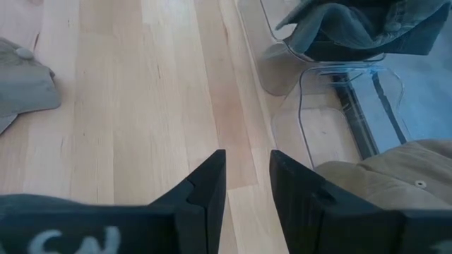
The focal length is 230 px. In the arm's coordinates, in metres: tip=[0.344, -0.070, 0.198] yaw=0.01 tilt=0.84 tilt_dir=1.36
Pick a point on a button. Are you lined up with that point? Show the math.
Button: pixel (24, 53)
Going straight down, the gripper lands at: (196, 210)
Offset right in the image ≈ -0.236 m
Offset up in the image ≈ 0.181 m
Image right, in the arm's axes = (cos(yaw), sin(yaw)) = (cos(0.01), sin(0.01)) = (1.000, 0.010)
Image up, in the arm's axes = (-sin(yaw), cos(yaw)) = (-0.010, 1.000)
Move = offset right * image right + offset up * image up = -0.236 * (1.000, 0.010) + 0.181 * (-0.010, 1.000) = (-0.238, 0.179) m
Target = tip + move = (0.344, -0.070) + (-0.238, 0.179) = (0.106, 0.109) m
Length of the move = sqrt((-0.238)^2 + 0.179^2) = 0.298 m
Lined up (within 0.02 m)? 0.298 >= 0.02, so no
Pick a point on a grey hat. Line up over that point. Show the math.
Grey hat: pixel (29, 94)
Going straight down, the gripper lands at: (196, 210)
Offset right in the image ≈ -0.205 m
Offset up in the image ≈ 0.117 m
Image right, in the arm's axes = (cos(yaw), sin(yaw)) = (cos(0.01), sin(0.01)) = (1.000, 0.010)
Image up, in the arm's axes = (-sin(yaw), cos(yaw)) = (-0.010, 1.000)
Move = offset right * image right + offset up * image up = -0.205 * (1.000, 0.010) + 0.117 * (-0.010, 1.000) = (-0.206, 0.115) m
Target = tip + move = (0.344, -0.070) + (-0.206, 0.115) = (0.138, 0.045) m
Length of the move = sqrt((-0.206)^2 + 0.115^2) = 0.236 m
Lined up to begin with (within 0.02 m)? 0.236 >= 0.02, so no
